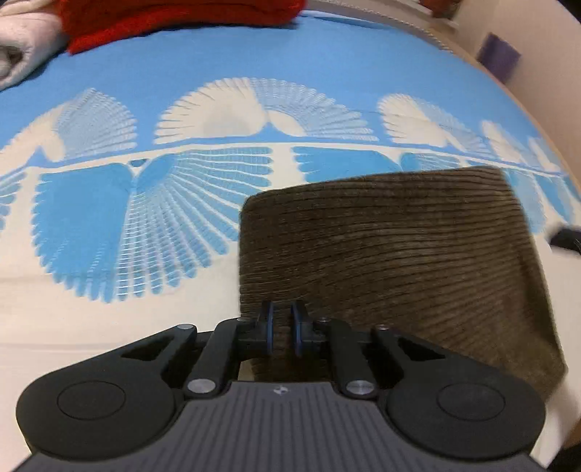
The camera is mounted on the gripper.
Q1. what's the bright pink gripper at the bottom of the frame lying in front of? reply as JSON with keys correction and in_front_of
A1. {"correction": "the gripper is black, not pink", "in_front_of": "a dark brown fabric item"}

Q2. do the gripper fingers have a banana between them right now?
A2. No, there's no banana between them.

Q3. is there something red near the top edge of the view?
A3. yes, top left

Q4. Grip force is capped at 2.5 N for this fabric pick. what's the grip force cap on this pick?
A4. The grip force cap is 2.5 N.

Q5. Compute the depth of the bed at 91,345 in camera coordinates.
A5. Estimated at 0.160 meters.

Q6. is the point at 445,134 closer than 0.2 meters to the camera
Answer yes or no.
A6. no

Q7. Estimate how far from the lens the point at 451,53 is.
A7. Roughly 0.767 meters.

